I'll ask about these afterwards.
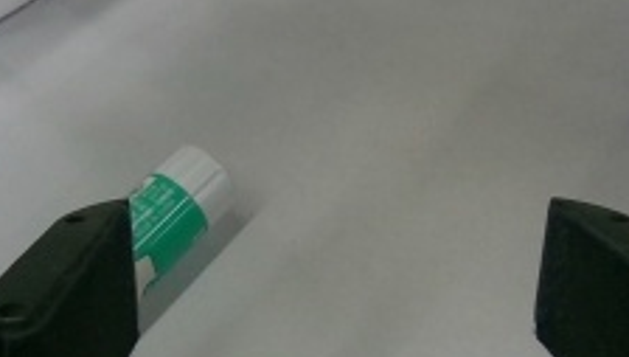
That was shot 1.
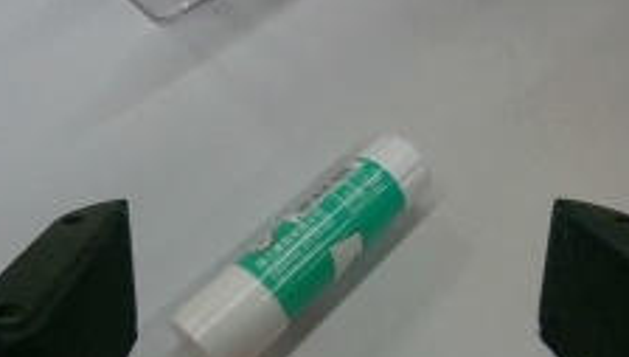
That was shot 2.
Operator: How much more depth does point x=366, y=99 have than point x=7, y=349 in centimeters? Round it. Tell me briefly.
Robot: About 18 centimetres.
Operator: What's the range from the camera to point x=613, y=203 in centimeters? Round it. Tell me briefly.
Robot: Somewhere near 23 centimetres.
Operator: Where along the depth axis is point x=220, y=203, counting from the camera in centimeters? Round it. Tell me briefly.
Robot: I'd say 22 centimetres.
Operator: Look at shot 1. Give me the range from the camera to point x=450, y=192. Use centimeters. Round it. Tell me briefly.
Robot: Somewhere near 22 centimetres.
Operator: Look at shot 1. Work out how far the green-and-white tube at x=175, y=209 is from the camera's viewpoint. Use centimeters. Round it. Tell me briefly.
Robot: Somewhere near 18 centimetres.
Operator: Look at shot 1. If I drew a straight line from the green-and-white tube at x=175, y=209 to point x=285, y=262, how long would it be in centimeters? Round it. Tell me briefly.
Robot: Roughly 4 centimetres in a straight line.
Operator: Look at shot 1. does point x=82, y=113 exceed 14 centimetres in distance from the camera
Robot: yes
